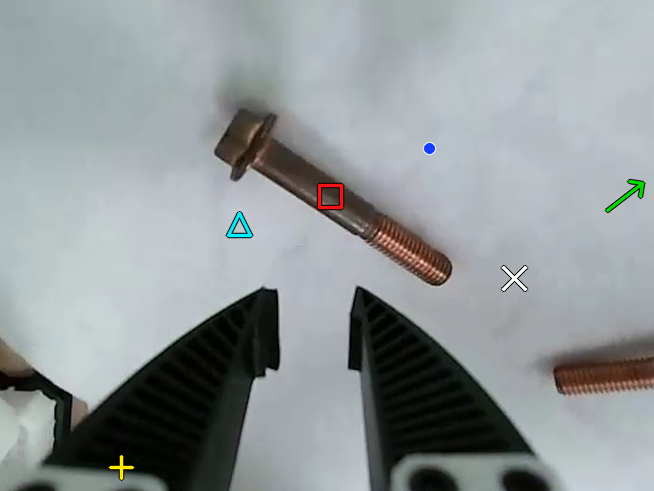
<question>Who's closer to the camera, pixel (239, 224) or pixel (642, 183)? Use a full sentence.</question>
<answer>When pixel (239, 224) and pixel (642, 183) are compared by distance to the camera, the closer is pixel (642, 183).</answer>
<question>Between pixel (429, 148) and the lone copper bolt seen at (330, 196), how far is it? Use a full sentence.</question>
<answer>The real-world distance between the lone copper bolt seen at (330, 196) and pixel (429, 148) is approximately 0.030 m.</answer>
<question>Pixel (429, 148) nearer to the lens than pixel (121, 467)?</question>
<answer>no</answer>
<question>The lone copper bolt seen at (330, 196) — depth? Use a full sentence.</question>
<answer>The lone copper bolt seen at (330, 196) is at a depth of 0.152 m.</answer>
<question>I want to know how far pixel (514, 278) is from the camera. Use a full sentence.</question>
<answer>The camera is separated from pixel (514, 278) by 0.165 m.</answer>
